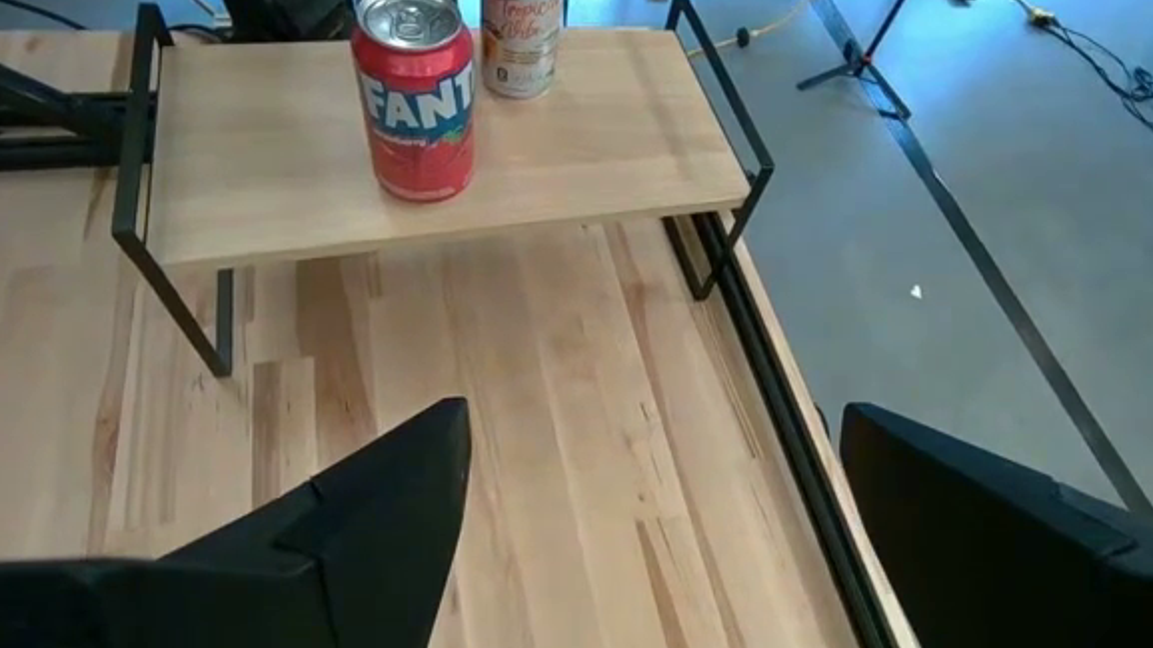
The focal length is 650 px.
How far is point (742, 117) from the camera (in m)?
0.49
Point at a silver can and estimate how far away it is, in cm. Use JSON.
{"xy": [522, 23], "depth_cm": 44.3}
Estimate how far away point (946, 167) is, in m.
2.14
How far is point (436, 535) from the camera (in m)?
0.09
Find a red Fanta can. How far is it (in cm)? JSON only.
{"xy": [410, 41], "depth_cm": 33.7}
